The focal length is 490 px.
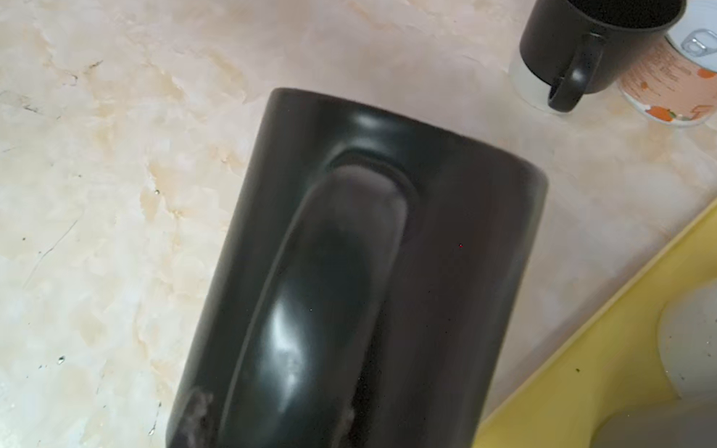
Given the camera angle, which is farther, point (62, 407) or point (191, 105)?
point (191, 105)

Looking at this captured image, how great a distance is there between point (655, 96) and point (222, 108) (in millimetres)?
354

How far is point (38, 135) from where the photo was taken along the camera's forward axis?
362mm

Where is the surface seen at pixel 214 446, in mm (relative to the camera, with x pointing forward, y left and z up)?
(77, 22, -31)

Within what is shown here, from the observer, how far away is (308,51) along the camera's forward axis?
0.437 m

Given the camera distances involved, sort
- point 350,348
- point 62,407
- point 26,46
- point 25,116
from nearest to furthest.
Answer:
point 350,348, point 62,407, point 25,116, point 26,46

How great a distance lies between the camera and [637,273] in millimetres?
386

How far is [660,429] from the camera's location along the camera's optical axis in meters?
0.297

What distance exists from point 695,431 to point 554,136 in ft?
0.731

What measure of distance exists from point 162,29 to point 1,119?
0.537 ft

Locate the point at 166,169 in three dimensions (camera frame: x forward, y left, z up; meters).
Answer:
(0.368, 0.154, 0.040)

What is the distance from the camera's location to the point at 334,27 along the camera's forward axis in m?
0.452

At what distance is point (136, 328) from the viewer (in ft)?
1.056

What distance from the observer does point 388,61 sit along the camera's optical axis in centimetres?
44.4

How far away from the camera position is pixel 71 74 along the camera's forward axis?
389 millimetres

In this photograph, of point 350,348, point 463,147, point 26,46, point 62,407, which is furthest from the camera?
point 26,46

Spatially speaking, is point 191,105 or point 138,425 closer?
point 138,425

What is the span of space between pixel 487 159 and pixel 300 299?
0.199ft

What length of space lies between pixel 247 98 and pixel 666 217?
330 mm

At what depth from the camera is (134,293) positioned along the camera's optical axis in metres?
0.329

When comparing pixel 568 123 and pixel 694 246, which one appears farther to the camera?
pixel 568 123

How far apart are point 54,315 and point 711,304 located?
0.404m

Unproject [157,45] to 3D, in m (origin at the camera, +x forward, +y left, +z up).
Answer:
(0.415, 0.188, 0.156)
